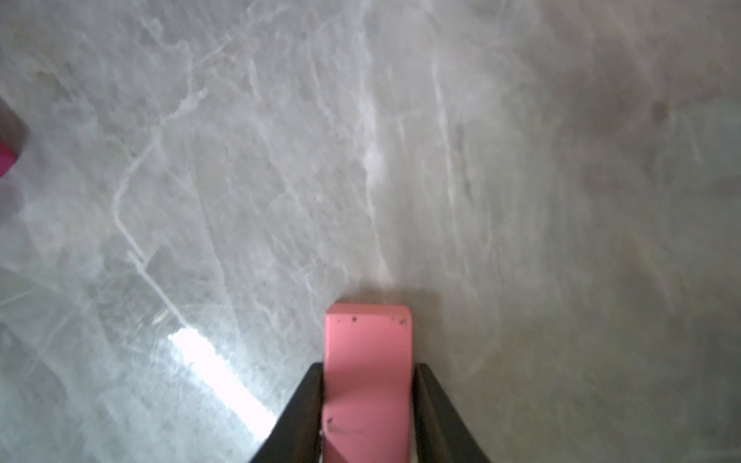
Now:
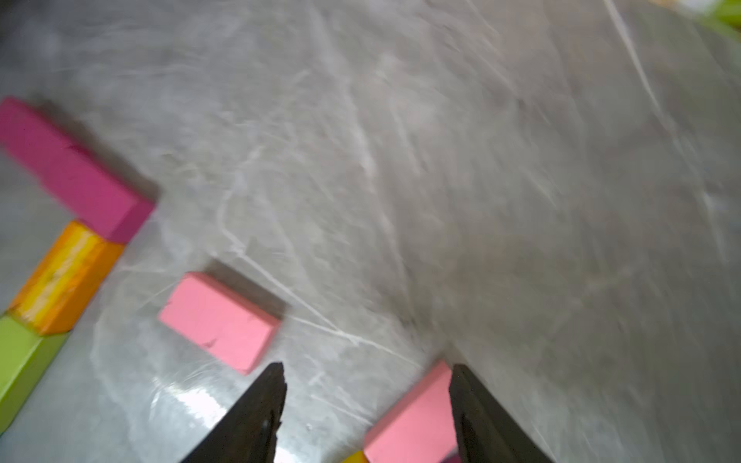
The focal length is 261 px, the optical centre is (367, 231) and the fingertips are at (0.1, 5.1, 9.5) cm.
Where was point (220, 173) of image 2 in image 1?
[127, 126]
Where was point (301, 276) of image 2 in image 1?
[229, 326]
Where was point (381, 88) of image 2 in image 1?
[422, 32]
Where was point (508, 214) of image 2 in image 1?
[589, 302]
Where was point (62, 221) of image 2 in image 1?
out of view
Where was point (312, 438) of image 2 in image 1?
out of view
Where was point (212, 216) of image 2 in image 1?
[105, 196]
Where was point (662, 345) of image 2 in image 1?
out of view
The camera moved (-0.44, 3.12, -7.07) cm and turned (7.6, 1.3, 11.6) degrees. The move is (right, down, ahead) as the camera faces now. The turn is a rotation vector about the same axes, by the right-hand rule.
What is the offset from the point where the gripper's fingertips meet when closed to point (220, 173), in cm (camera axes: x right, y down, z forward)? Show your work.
Same point in image 1: (127, 126)
Lens distortion: small
With the camera's turn undone = (127, 126) rotated by (-7.6, -1.3, -11.6) degrees = (111, 212)
Shift in x = 111 - 220 = -109 px
Pixels from centre = 111 - 367 = -256 px
Depth = (focal length * move right - pixels from centre * move ahead) / shift = (261 * (-0.44) - (-256) * (-7.07)) / (-109) = (-114.84 - 1809.92) / (-109) = -1924.76 / (-109) = 17.7 cm
Right of the camera ≈ -10.0 cm
Down from the camera ≈ -3.6 cm
From the fingertips = (right, down, depth) - fingertips = (-10.0, -3.6, 17.7) - (0.1, 5.1, 9.5) = (-10.1, -8.7, 8.2) cm
Between the fingers? no
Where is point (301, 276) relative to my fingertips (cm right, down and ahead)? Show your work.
Same point in image 1: (229, 326)
Lens distortion: small
With the camera's turn undone = (229, 326) rotated by (-7.6, -1.3, -11.6) degrees = (239, 398)
Shift in y = 398 - 276 = 122 px
Pixels from centre = 398 - 231 = 167 px
Depth = (focal length * move down - pixels from centre * move ahead) / shift = (261 * 3.12 - 167 * (-7.07)) / 122 = (814.32 - (-1180.69)) / 122 = 1995.01 / 122 = 16.4 cm
Right of the camera ≈ -4.2 cm
Down from the camera ≈ 2.6 cm
From the fingertips = (right, down, depth) - fingertips = (-4.2, 2.6, 16.4) - (0.1, 5.1, 9.5) = (-4.3, -2.5, 6.9) cm
Between the fingers? no
